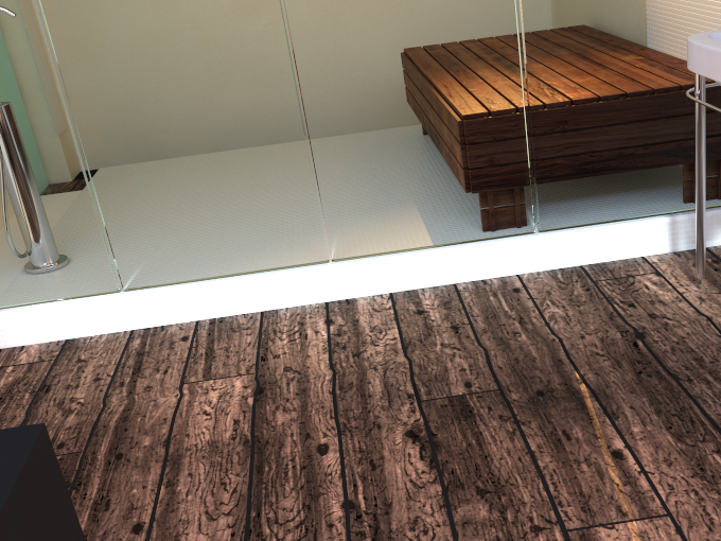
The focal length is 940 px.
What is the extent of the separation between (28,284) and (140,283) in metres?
0.35

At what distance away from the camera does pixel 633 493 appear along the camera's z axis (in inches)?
76.2

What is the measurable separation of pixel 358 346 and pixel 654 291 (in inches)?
36.2

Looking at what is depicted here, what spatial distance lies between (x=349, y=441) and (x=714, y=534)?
0.86m

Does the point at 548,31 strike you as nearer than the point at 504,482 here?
No

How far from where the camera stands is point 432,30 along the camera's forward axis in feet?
9.16

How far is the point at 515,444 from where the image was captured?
85.1 inches

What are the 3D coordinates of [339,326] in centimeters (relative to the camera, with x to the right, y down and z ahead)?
(-6, 17, 290)

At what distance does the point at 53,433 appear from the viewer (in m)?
2.51

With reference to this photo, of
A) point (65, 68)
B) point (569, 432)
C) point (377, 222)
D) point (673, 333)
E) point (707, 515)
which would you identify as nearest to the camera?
point (707, 515)

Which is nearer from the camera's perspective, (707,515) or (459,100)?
(707,515)

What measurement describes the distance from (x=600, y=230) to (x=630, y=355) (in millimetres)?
684

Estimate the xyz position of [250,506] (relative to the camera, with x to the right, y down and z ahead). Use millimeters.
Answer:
(-241, 519, 2083)

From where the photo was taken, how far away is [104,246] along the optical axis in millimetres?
2988

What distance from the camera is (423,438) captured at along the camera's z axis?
7.34 feet

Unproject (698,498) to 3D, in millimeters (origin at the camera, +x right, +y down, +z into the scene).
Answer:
(686, 462, 1893)

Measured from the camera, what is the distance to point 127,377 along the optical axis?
2764mm

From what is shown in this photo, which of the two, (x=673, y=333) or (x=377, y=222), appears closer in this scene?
(x=673, y=333)

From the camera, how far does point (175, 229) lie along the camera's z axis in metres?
2.98

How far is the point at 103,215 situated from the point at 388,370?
105cm

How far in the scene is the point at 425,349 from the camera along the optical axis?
267 centimetres

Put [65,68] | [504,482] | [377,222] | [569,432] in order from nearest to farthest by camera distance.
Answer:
[504,482], [569,432], [65,68], [377,222]

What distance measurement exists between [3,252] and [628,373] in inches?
75.6
